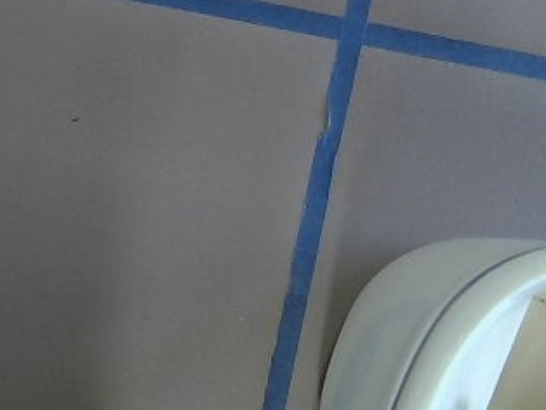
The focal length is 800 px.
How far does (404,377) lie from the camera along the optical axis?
23.1 centimetres

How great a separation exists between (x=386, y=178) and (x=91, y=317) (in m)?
0.144

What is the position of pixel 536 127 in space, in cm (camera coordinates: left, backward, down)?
(-11.3, -36.7, -3.3)

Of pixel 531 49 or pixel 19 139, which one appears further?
pixel 531 49

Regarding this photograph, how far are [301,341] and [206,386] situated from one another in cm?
4.7

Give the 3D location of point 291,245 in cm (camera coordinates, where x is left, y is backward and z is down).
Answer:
(-0.8, -35.7, 1.8)

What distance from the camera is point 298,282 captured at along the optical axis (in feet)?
1.173

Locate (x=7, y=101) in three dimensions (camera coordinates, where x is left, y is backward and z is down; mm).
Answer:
(116, -343, -46)

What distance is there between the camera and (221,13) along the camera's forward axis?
0.352 meters

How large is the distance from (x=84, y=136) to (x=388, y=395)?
0.182 metres

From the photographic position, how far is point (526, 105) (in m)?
0.366

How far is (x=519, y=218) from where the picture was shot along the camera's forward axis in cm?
36.7

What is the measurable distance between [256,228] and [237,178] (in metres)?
0.024

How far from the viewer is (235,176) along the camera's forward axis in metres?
0.354

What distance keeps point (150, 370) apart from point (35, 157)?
10.7cm

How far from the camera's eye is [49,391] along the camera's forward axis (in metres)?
0.347

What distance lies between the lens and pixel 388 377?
0.242 meters

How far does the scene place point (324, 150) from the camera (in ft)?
1.173

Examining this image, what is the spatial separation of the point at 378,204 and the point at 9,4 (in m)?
0.183
